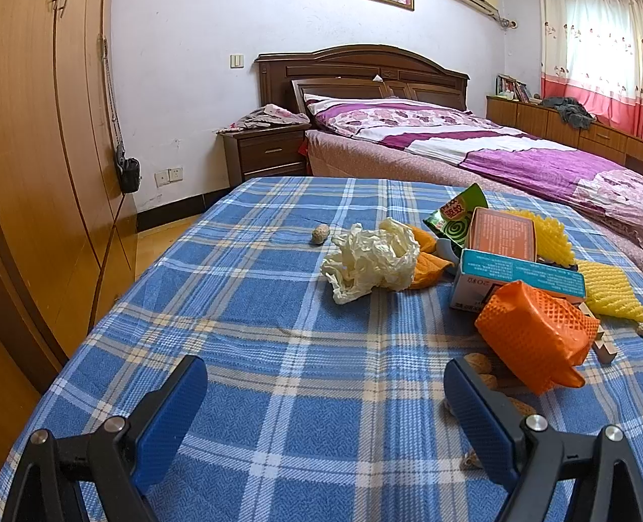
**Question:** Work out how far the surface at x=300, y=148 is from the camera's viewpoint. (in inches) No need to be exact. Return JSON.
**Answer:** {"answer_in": 68}

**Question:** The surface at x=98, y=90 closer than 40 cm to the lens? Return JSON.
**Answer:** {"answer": false}

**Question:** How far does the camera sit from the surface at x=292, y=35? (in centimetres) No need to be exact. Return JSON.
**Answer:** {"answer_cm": 167}

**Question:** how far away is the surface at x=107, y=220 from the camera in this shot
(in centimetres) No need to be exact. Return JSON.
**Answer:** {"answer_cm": 86}

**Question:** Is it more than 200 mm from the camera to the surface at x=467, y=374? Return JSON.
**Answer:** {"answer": false}

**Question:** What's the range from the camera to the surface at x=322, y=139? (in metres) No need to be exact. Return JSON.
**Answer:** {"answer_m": 1.59}

